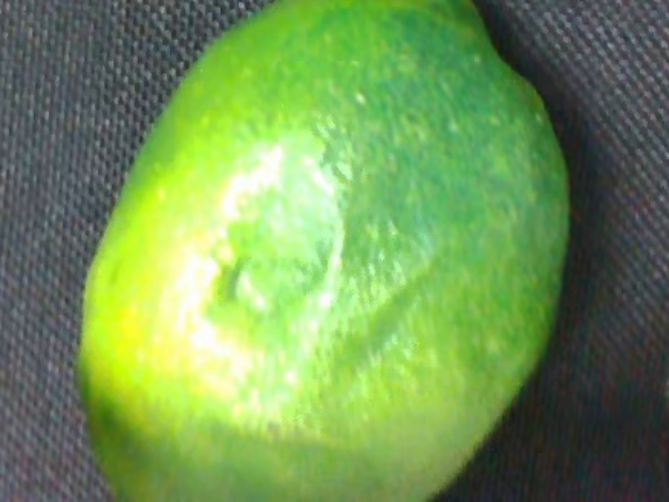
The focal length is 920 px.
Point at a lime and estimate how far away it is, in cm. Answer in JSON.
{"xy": [320, 294], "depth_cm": 10.8}
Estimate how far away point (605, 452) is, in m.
0.17
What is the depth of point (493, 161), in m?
0.11
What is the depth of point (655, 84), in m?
0.17
